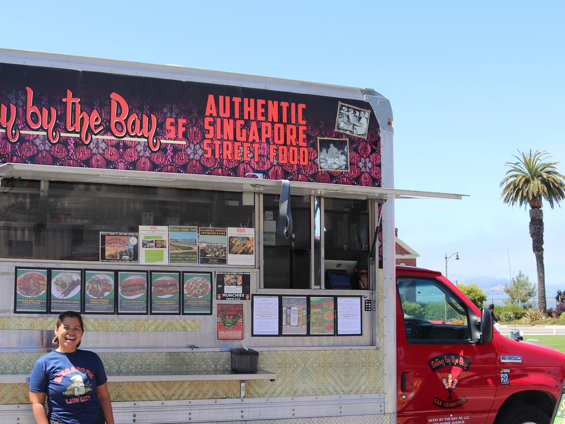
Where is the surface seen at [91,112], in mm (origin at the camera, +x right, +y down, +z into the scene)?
(-1415, -737, 5450)

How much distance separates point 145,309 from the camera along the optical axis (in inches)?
214

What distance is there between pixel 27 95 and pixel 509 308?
48.0m

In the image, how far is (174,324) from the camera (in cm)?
549

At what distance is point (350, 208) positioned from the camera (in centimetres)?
624

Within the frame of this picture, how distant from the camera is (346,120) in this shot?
628cm

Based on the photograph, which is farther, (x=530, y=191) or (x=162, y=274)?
(x=530, y=191)

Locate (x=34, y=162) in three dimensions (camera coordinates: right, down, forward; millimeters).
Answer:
(-1784, -353, 5239)

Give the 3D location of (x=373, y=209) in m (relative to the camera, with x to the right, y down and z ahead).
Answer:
(0.75, -0.02, 6.23)

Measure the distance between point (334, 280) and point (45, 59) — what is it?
2.84m

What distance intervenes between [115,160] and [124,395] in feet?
5.69

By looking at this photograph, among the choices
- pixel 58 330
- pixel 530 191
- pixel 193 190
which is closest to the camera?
pixel 58 330

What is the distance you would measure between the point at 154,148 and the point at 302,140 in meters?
1.24

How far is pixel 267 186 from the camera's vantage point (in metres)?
5.66

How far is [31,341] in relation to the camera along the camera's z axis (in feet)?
16.7

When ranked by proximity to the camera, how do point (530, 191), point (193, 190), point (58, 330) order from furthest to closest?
point (530, 191)
point (193, 190)
point (58, 330)

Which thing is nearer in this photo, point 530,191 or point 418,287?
point 418,287

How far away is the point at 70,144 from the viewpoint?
5360mm

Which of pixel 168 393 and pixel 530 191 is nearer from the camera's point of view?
pixel 168 393

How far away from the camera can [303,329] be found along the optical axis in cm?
586

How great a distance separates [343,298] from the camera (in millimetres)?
6027

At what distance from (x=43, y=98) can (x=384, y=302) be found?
3151 millimetres

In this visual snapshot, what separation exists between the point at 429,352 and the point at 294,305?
1.42 m
